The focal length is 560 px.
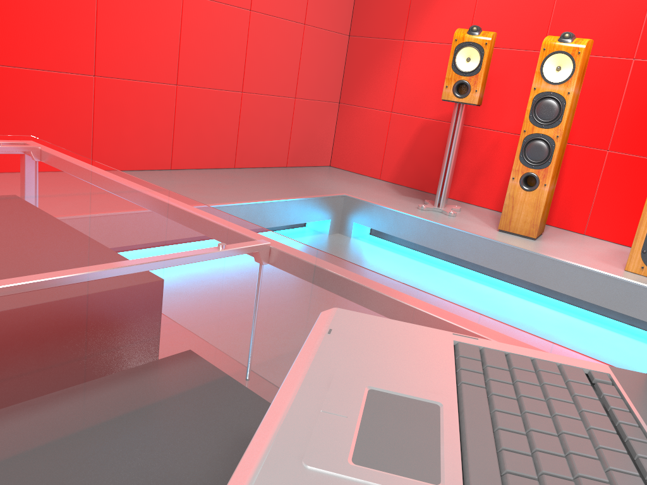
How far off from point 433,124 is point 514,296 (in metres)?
1.52

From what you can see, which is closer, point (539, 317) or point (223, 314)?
point (223, 314)

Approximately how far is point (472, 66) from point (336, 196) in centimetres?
106

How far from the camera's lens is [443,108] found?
3807 mm

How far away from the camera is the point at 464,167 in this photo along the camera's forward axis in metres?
3.76

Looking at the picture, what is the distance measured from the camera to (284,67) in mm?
3851

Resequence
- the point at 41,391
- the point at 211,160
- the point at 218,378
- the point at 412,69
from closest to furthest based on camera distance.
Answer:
the point at 41,391, the point at 218,378, the point at 211,160, the point at 412,69

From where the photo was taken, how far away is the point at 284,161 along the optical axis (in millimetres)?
4115

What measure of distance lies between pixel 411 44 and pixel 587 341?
242 cm

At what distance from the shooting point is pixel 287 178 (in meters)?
3.70

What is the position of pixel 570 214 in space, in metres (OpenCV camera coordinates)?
(1.48, -0.17, 3.35)

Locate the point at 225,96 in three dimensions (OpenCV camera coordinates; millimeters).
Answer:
(-619, -923, 3551)

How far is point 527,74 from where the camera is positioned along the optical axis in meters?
3.42

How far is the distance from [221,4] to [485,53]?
5.13 feet

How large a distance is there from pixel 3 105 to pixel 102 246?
8.05 ft

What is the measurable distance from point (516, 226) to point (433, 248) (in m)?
0.46

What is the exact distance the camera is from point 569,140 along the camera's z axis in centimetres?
330

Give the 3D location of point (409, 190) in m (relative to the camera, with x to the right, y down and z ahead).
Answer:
(0.61, -0.37, 3.95)

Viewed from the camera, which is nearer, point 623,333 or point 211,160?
point 623,333

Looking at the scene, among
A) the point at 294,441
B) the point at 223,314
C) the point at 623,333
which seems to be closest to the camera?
the point at 294,441

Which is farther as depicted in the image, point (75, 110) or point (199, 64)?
point (199, 64)

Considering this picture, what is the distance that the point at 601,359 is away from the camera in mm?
2229

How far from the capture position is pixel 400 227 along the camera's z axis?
126 inches
